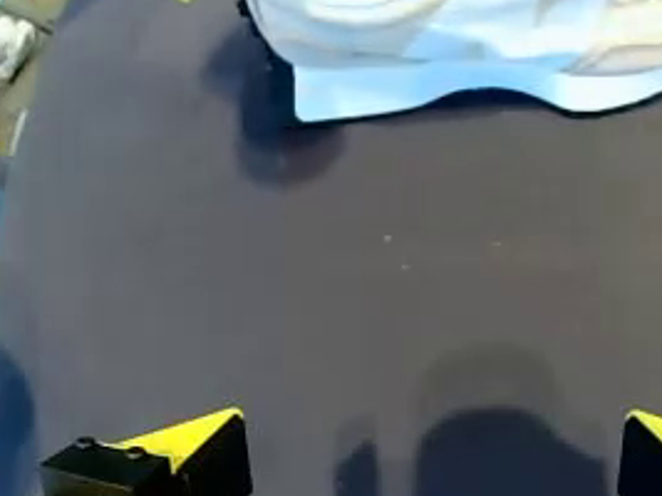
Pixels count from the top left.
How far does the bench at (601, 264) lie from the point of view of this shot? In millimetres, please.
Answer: about 229 mm
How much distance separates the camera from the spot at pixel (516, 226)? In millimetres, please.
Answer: about 246 mm
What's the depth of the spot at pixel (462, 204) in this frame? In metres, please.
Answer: about 0.258 m
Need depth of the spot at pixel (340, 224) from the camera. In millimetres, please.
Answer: about 274 mm
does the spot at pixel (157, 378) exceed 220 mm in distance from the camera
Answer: yep
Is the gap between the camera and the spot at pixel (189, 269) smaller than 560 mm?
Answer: yep
